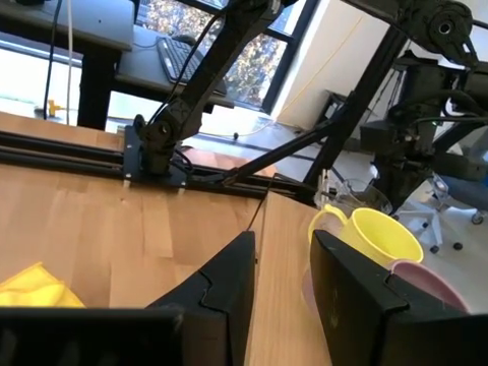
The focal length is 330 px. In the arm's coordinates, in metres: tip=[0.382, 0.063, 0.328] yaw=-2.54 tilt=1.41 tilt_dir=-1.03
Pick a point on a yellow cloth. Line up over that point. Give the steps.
Yellow cloth: at (32, 289)
Where the gripper would land: below the image
Error right in the image ~ -0.180 m
Error up in the image ~ 0.189 m
Image right, in the arm's axes = (cos(yaw), sin(yaw)) = (cos(-2.54), sin(-2.54)) = (-0.824, -0.566)
Image up, in the arm's axes = (-sin(yaw), cos(yaw)) = (0.566, -0.824)
Move = error right * image right + error up * image up = -0.180 * (-0.824, -0.566) + 0.189 * (0.566, -0.824) = (0.255, -0.054) m
Goal = tip + move = (0.382, 0.063) + (0.255, -0.054) = (0.637, 0.009) m
Distance to move = sqrt(0.255**2 + (-0.054)**2) = 0.261 m
Lined up to begin with (within 0.02 m)? 0.261 >= 0.02, so no
